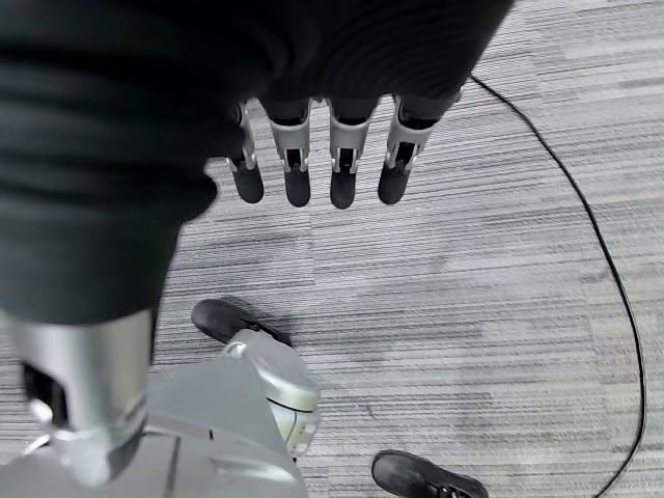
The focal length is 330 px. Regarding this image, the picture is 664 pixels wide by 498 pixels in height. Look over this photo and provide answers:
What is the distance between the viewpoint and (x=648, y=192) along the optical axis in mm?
527

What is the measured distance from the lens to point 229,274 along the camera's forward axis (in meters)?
0.598

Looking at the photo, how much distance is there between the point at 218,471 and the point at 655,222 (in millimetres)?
711

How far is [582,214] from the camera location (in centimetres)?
53.6

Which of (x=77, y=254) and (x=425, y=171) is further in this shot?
(x=425, y=171)

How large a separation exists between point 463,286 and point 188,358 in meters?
0.489

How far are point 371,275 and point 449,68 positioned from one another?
49.4cm

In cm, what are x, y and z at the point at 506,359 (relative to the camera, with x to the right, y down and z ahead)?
(30.0, 14.9, 51.8)

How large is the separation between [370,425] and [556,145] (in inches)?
22.19

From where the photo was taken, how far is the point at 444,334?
0.534 m

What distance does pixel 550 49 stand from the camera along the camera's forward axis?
23.15 inches

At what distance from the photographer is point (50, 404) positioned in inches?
2.49

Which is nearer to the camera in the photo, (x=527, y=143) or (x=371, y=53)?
(x=371, y=53)

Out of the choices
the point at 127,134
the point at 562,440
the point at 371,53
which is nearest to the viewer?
the point at 127,134

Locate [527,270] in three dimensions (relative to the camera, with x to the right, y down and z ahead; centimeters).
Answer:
(34.2, 0.9, 53.3)

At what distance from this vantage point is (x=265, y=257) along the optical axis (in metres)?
0.591

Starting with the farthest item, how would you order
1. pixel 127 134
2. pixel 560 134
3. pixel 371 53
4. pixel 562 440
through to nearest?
1. pixel 560 134
2. pixel 562 440
3. pixel 371 53
4. pixel 127 134

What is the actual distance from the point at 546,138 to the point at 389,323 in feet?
1.365

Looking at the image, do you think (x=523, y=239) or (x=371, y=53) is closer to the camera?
(x=371, y=53)

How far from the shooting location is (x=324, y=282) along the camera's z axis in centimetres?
56.9

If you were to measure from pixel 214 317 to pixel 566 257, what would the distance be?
58.0cm

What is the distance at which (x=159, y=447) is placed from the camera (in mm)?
154

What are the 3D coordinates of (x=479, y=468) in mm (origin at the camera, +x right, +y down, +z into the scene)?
(252, 313, 506)
